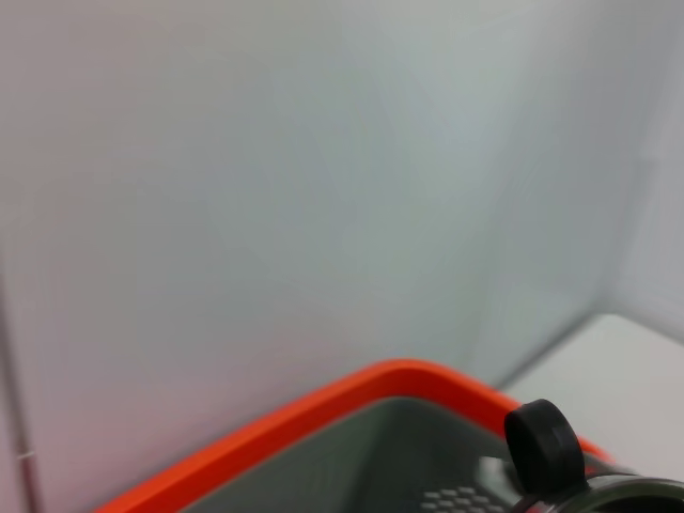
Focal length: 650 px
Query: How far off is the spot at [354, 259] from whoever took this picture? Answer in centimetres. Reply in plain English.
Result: The spot at [354, 259] sits about 41.6 centimetres away.
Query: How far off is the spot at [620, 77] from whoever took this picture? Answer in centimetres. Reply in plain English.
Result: The spot at [620, 77] sits about 61.4 centimetres away.
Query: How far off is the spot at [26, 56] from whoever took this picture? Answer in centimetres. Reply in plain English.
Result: The spot at [26, 56] sits about 22.3 centimetres away.
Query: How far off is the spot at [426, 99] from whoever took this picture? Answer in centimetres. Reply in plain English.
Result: The spot at [426, 99] sits about 40.3 centimetres away.
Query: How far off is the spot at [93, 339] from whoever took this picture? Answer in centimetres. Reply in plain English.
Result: The spot at [93, 339] sits about 29.1 centimetres away.
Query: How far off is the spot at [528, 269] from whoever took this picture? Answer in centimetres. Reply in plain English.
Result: The spot at [528, 269] sits about 64.1 centimetres away.
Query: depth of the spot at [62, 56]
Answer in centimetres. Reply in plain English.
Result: 23.1 centimetres or so.
